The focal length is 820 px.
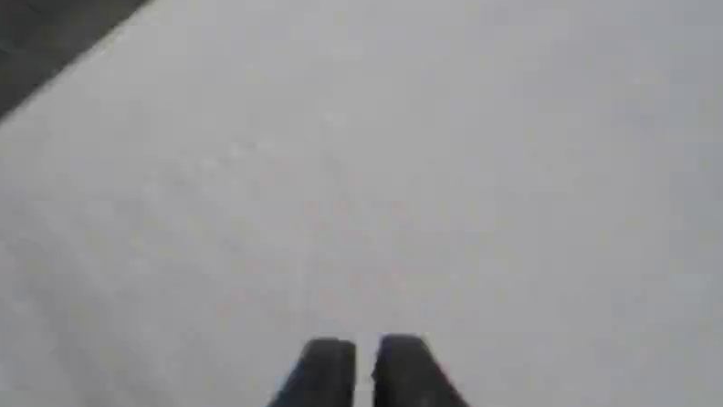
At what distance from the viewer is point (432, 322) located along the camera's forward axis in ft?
2.662

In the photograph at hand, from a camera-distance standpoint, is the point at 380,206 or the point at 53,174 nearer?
the point at 380,206

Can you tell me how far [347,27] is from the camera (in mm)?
944

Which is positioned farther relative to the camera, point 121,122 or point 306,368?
point 121,122

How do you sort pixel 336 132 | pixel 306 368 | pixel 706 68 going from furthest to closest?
1. pixel 336 132
2. pixel 706 68
3. pixel 306 368

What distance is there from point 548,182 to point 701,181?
0.138 metres

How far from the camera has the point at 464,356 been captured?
0.791 meters

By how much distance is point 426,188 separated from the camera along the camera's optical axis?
0.856 meters

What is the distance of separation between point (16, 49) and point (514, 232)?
1.730 metres

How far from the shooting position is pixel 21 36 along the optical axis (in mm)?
2075

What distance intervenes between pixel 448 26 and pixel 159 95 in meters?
0.366

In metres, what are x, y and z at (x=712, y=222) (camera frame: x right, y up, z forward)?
(0.317, -0.017, 0.747)

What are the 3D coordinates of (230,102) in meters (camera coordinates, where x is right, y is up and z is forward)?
(-0.156, 0.120, 0.969)

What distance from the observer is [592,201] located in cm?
79.4

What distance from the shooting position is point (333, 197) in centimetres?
88.8

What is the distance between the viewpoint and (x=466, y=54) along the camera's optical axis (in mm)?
883

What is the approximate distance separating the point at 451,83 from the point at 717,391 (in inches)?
15.62

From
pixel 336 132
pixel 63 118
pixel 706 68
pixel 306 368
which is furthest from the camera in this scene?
pixel 63 118

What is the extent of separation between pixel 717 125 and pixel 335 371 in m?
0.752

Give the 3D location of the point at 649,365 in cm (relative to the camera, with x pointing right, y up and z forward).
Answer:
(25.6, -14.4, 73.0)

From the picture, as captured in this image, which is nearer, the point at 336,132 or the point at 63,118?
the point at 336,132

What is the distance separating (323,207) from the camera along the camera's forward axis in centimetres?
88.8

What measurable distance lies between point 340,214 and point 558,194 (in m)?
0.228
